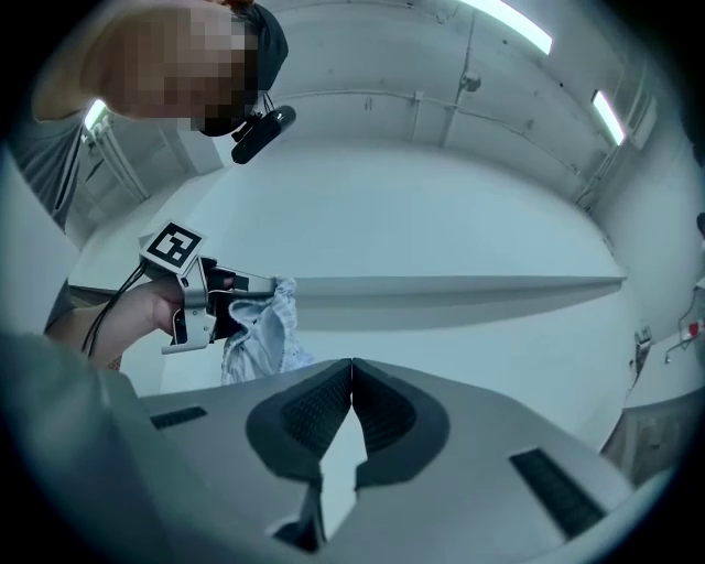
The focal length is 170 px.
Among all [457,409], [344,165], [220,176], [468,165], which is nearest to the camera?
[457,409]

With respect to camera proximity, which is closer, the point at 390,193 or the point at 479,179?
the point at 390,193

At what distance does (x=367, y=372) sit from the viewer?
8.7 centimetres

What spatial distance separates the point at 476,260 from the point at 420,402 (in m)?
0.721

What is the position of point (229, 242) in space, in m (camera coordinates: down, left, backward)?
(-0.162, 0.529, -0.618)

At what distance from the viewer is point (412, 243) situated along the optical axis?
61.4cm

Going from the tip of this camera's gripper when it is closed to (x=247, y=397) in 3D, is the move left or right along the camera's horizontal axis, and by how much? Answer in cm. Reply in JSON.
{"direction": "left", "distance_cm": 4.0}

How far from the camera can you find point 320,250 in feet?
1.943

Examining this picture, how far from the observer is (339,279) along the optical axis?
0.557 metres

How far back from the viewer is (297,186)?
0.830m

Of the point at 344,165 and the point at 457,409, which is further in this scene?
the point at 344,165

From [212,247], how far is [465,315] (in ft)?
3.786

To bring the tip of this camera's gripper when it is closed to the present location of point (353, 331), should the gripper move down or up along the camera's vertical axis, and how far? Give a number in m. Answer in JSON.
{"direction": "down", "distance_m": 0.137}

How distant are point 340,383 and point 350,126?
1.916 metres

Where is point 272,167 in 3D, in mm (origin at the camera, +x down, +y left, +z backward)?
(-798, 562, -986)

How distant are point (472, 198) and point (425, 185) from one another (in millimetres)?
303

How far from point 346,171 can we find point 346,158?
236 millimetres

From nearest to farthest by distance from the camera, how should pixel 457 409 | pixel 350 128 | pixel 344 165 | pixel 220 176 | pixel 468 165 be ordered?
pixel 457 409
pixel 220 176
pixel 344 165
pixel 468 165
pixel 350 128

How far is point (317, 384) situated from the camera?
0.243ft

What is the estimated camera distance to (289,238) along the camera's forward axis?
62.5 cm

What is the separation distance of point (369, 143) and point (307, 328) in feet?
5.152

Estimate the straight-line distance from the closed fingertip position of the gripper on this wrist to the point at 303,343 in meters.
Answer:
0.536

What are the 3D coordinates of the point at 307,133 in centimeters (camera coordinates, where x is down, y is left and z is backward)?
(-143.6, 43.1, -129.2)

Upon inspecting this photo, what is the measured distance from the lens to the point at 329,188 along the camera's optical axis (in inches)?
31.85

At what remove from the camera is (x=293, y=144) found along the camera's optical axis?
4.098 ft

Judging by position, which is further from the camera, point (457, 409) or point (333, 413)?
point (333, 413)

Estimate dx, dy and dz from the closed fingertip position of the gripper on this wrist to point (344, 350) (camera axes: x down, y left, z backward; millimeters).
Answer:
(201, 20, -464)
